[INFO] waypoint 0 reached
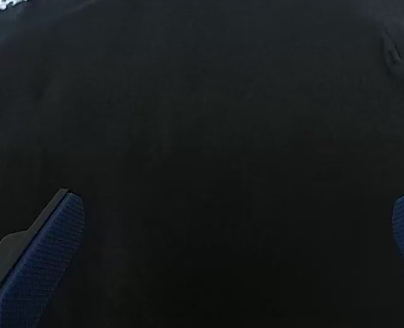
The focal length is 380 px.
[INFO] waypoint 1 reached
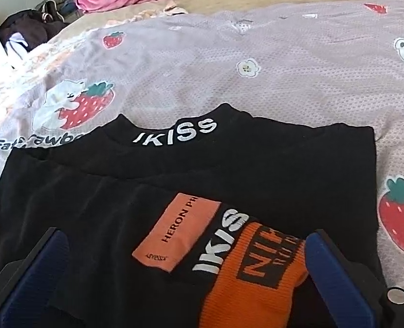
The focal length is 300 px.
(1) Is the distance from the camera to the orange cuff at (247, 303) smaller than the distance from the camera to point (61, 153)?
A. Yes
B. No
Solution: A
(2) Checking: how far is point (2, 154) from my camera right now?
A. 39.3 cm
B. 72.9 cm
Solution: A
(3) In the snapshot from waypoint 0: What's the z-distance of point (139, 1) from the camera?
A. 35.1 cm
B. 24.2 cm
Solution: A
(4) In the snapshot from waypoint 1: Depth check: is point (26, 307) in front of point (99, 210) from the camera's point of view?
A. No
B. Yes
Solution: B
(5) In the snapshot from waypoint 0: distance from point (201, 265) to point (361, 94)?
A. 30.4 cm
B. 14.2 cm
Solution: B
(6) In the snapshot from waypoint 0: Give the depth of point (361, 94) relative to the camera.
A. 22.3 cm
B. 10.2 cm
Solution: A
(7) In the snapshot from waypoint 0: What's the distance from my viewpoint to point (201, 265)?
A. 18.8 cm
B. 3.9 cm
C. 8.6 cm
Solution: A
